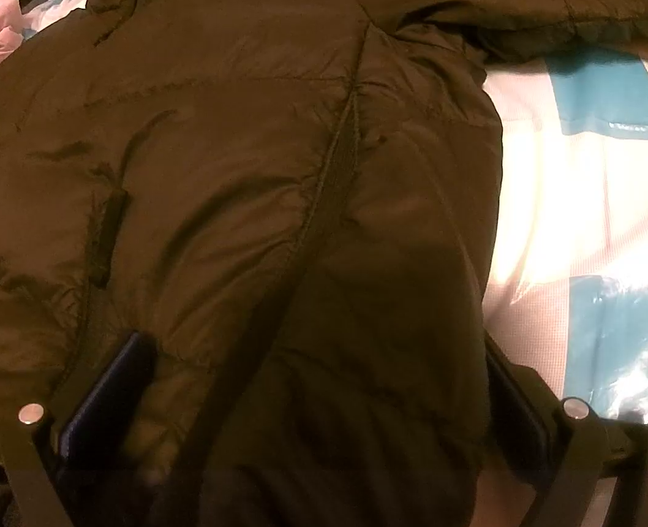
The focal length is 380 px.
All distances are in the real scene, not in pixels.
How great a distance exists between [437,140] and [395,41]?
0.202ft

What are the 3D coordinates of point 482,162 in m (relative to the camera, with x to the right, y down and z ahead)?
(0.061, -0.038, 0.133)

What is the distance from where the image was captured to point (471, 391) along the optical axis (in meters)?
0.089

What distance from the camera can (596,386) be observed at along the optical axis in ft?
0.355

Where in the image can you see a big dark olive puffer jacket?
(240, 137)

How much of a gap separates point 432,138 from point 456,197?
26 mm

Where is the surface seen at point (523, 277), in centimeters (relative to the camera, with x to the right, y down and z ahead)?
(7.6, 0.7, 13.0)

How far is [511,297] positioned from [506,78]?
103 millimetres

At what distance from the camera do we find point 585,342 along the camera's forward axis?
0.377 ft

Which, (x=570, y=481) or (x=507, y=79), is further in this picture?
(x=507, y=79)

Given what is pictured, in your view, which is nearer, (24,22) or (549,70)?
(549,70)

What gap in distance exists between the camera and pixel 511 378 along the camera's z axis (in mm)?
89

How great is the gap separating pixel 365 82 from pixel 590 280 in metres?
0.122

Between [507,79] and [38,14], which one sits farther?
[38,14]

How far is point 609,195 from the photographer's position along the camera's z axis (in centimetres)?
12.1

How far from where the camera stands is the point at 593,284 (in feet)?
0.388

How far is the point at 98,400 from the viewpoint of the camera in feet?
0.253

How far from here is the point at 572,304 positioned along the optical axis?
0.120 meters
